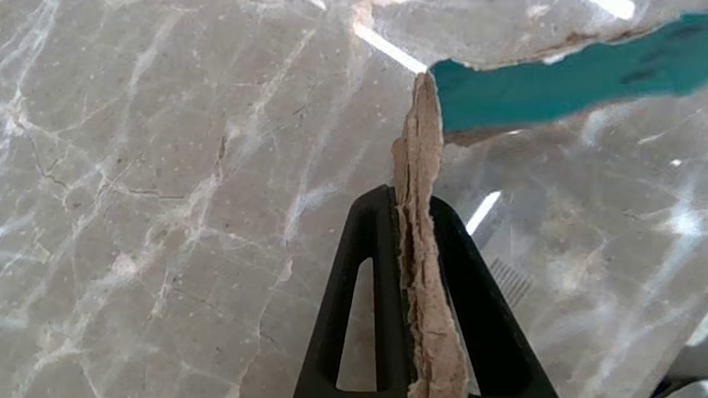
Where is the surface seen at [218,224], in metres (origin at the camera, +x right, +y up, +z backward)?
(-0.038, -0.007, -0.173)

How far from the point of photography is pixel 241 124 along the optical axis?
0.179m

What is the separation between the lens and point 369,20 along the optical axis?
183 mm

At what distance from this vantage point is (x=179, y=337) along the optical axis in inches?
6.58

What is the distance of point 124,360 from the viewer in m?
0.167

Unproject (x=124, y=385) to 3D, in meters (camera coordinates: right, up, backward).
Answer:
(-0.063, -0.051, -0.165)

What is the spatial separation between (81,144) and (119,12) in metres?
0.043

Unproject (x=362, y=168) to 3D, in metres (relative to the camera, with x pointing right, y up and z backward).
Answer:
(0.002, 0.009, -0.174)

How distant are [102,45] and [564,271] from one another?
0.491ft

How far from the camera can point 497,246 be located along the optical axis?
0.163 meters

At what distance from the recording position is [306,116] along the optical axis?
17.8 cm

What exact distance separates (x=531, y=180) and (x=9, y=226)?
0.150 metres

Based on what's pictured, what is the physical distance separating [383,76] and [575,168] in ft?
0.195

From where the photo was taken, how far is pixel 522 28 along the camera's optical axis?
0.180 m

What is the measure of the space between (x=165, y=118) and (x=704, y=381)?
2.341 feet

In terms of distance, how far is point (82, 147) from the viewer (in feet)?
0.595

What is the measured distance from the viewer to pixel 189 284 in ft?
0.559

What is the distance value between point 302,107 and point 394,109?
0.026m
